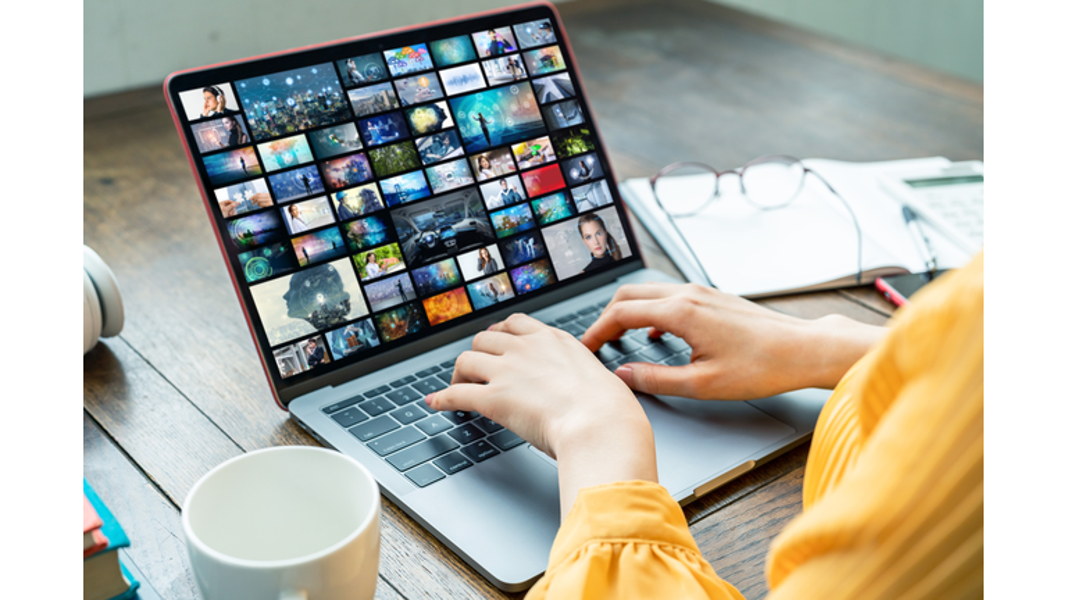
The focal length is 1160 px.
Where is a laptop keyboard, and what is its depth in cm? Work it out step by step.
Location: (464, 429)
Opposite edges: (364, 443), (678, 338)
Apparent span = sqrt((678 - 364)^2 + (443 - 338)^2) = 331 px
Real span ≈ 18.5 cm
Distance from the camera = focal length * real span / apparent span = 1160 * 18.5 / 331 = 64.8 cm
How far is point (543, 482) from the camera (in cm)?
60.7
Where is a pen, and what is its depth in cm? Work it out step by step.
Location: (920, 240)
Opposite edges: (905, 207), (935, 270)
Apparent span = sqrt((935 - 905)^2 + (270 - 207)^2) = 70 px
Real span ≈ 5.1 cm
Distance from the camera = focal length * real span / apparent span = 1160 * 5.1 / 70 = 84.5 cm
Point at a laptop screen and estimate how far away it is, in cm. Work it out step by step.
Location: (400, 184)
Opposite edges: (213, 213), (600, 150)
Apparent span = sqrt((600 - 213)^2 + (213 - 150)^2) = 392 px
Real span ≈ 24.2 cm
Distance from the camera = focal length * real span / apparent span = 1160 * 24.2 / 392 = 71.6 cm
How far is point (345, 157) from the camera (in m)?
0.698
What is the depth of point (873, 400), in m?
0.462
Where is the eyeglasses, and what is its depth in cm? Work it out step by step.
Location: (755, 190)
Opposite edges: (652, 188), (846, 202)
Apparent span = sqrt((846 - 652)^2 + (202 - 188)^2) = 195 px
Real span ≈ 15.8 cm
Distance from the camera = focal length * real span / apparent span = 1160 * 15.8 / 195 = 94.0 cm
